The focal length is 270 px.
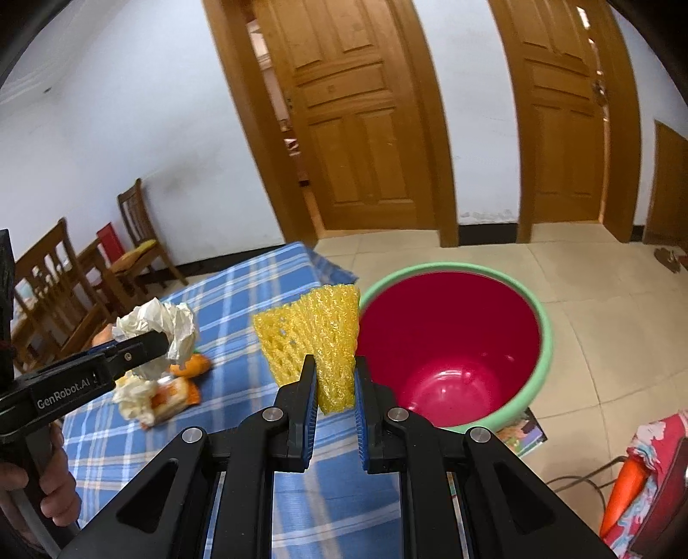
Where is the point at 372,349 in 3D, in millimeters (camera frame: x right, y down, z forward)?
(48, 78, 368)

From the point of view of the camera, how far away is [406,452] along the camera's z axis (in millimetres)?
62

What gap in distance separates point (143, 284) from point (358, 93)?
2241mm

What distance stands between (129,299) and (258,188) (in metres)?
0.993

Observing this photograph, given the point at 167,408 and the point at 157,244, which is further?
the point at 157,244

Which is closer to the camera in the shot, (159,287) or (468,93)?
(468,93)

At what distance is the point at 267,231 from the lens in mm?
1536

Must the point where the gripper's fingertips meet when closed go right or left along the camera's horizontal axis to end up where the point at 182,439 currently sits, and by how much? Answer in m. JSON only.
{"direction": "left", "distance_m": 0.045}

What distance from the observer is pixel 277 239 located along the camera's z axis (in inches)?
61.55

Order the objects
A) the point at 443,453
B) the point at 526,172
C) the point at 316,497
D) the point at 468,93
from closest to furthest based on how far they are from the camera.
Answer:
the point at 443,453
the point at 316,497
the point at 468,93
the point at 526,172

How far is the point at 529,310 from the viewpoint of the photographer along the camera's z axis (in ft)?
0.835

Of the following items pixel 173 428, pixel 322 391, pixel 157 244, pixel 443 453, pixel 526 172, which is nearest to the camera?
pixel 443 453

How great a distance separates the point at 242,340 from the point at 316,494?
0.213 m

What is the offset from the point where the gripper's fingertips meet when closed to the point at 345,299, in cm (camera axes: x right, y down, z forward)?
(0.3, -3.4, 1.0)

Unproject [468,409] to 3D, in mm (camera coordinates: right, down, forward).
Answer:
(231, 205, 402)

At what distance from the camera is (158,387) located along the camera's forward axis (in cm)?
24.4

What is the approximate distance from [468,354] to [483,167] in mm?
1016

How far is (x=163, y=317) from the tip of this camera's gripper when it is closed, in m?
0.125

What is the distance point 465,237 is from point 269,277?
1183 millimetres

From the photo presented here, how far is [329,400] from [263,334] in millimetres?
53

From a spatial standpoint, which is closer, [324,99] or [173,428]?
[173,428]

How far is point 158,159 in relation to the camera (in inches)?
50.40

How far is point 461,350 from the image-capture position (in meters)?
0.437

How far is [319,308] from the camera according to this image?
0.450ft

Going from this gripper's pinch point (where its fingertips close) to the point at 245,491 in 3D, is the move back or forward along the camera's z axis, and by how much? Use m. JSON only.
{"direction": "back", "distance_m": 0.085}

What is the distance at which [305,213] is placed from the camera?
1619 mm

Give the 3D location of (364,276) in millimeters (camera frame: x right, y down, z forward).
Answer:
(132, -91, 1335)
